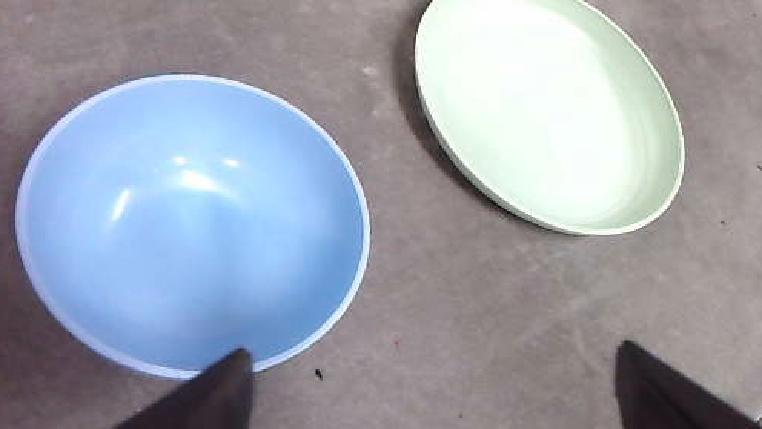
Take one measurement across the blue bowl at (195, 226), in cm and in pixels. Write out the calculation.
Physical size: about 13.6 cm
Edge pixels: (19, 242), (366, 206)
Size in pixels = sqrt((366 - 19)^2 + (242 - 206)^2) = 349 px
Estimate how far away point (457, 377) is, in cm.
35.8
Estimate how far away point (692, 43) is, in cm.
59.1
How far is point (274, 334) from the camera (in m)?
0.297
